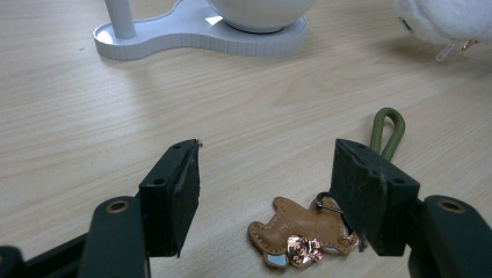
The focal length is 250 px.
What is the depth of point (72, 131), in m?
0.17
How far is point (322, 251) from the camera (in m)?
0.13
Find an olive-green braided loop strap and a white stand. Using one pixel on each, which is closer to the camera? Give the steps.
Olive-green braided loop strap: at (388, 112), depth: about 20.4 cm
White stand: at (190, 27), depth: about 27.0 cm
Compare the depths: 20.4 < 27.0
Closer to the camera: olive-green braided loop strap
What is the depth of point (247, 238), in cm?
13.2
